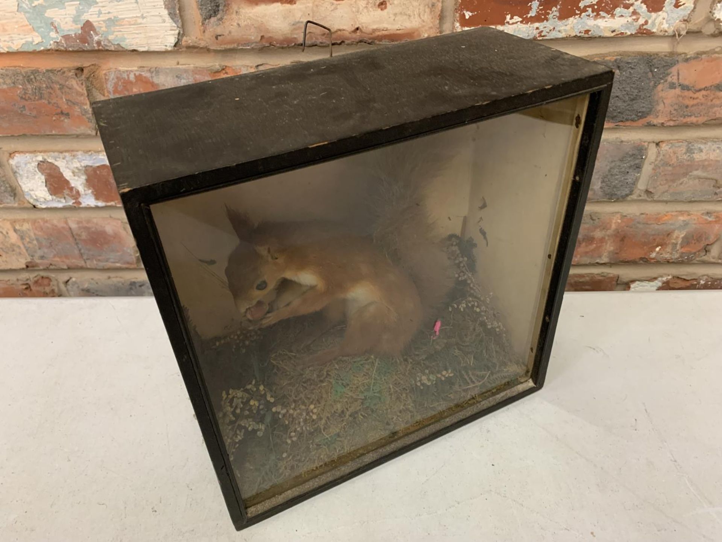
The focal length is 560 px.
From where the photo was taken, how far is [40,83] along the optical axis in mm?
707

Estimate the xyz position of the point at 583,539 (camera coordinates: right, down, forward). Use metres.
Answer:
(0.22, 0.27, 0.56)

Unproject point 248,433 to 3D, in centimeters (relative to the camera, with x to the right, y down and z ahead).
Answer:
(-11, 16, 55)

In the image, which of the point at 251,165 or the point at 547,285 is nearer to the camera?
the point at 251,165

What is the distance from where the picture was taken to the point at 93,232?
2.78ft

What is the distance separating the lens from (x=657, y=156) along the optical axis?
0.78 meters

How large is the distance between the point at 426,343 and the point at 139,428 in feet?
1.19

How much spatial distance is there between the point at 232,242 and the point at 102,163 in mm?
437

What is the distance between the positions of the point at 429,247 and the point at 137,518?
41 centimetres

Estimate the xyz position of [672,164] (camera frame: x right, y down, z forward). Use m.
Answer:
(0.44, -0.15, 0.79)

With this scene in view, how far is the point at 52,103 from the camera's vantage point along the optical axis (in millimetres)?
723

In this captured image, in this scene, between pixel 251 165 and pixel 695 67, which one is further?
pixel 695 67

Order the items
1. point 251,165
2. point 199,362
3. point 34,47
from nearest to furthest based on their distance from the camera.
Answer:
point 251,165 → point 199,362 → point 34,47

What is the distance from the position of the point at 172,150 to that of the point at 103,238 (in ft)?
1.69

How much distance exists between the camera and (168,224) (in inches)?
15.7

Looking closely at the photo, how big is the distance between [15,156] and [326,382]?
0.55m

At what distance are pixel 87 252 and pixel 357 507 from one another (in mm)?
573

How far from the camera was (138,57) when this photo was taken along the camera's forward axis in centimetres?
69

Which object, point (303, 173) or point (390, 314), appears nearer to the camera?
point (303, 173)

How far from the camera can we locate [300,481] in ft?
1.98

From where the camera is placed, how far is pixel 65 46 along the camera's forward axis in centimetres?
68

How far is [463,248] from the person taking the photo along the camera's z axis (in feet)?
1.97

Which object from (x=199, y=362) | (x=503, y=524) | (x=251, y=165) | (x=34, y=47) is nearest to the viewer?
(x=251, y=165)
